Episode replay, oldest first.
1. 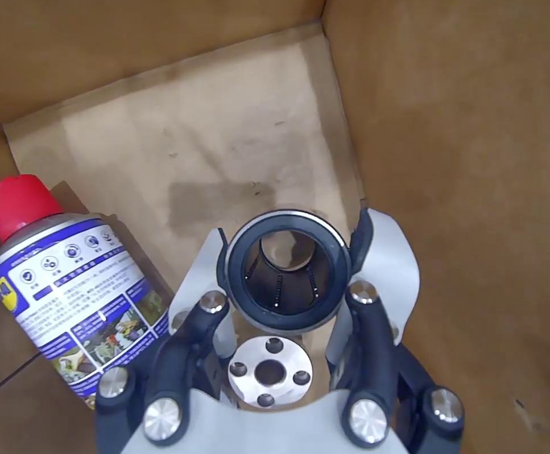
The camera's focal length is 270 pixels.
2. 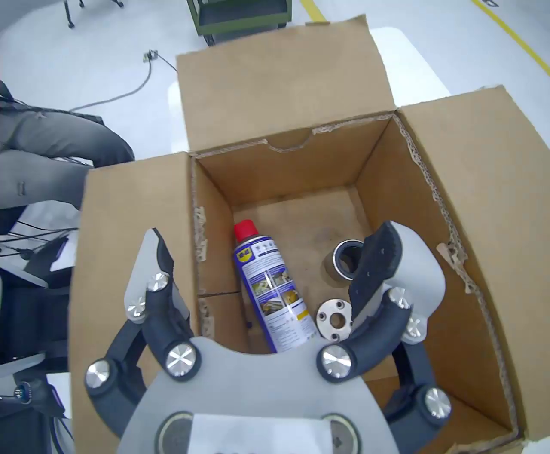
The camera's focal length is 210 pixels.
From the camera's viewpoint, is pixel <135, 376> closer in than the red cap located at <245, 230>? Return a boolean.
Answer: true
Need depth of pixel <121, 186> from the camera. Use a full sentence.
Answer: From where the picture was taken, pixel <121, 186> is about 218mm away.
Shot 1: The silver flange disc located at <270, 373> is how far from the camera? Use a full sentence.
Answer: The z-distance from the camera to the silver flange disc located at <270, 373> is 174mm.
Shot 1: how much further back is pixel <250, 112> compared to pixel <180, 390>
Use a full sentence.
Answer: How much farther pixel <250, 112> is than pixel <180, 390> from the camera: 107mm.
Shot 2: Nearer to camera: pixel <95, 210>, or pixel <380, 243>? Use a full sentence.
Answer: Of pixel <95, 210> and pixel <380, 243>, the lower depth value goes to pixel <380, 243>.
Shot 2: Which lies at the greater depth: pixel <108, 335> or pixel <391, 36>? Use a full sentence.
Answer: Between pixel <391, 36> and pixel <108, 335>, the one that lies farther from the camera is pixel <391, 36>.
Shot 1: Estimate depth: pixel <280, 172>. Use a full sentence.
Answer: The depth at pixel <280, 172> is 175mm.
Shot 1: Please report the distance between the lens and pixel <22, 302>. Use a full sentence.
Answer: The camera is separated from pixel <22, 302> by 122mm.
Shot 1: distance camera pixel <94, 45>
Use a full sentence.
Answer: From the lens, pixel <94, 45> is about 125mm away.
